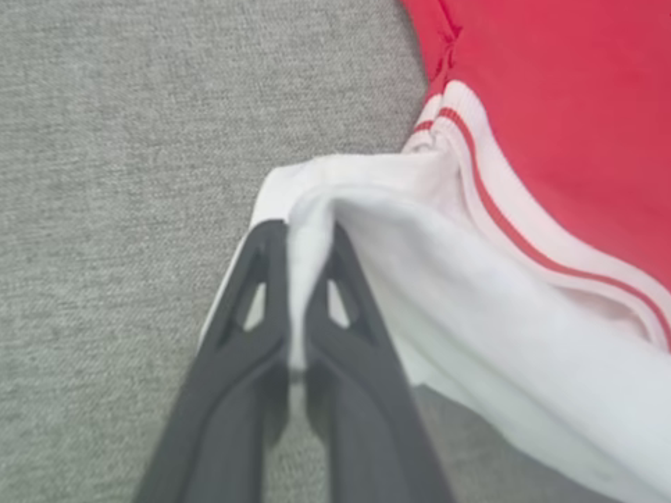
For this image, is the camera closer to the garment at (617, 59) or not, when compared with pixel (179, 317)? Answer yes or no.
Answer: No.
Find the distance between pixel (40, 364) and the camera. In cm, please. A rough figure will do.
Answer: About 14 cm.
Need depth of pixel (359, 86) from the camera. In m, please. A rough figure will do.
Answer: About 0.18 m.
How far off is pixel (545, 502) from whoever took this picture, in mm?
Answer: About 160 mm.
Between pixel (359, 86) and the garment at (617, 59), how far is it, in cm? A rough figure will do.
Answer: About 9 cm.
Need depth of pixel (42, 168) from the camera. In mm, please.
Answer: About 156 mm.
